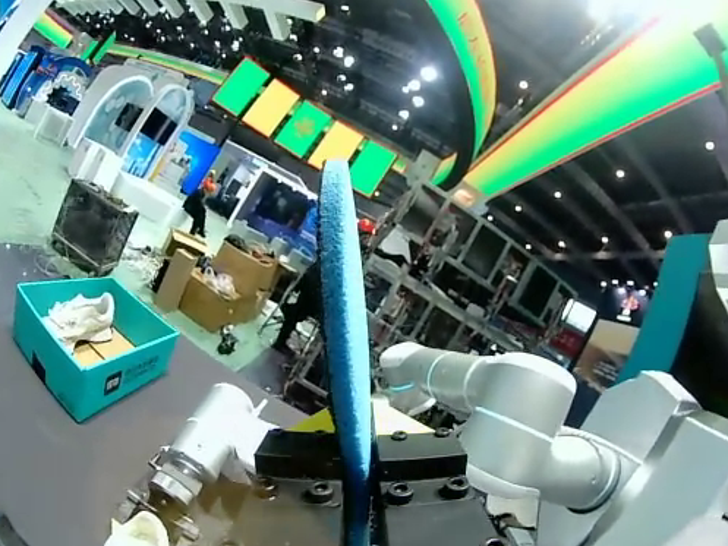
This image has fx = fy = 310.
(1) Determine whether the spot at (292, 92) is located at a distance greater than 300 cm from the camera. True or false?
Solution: True.
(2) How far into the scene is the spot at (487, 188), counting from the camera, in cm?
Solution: 625.2 cm.
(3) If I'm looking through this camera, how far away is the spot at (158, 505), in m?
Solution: 0.270 m.
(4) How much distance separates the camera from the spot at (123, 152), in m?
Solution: 3.952 m.
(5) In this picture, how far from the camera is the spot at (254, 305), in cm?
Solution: 347.4 cm.
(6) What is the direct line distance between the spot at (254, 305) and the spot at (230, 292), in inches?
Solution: 27.2 in.
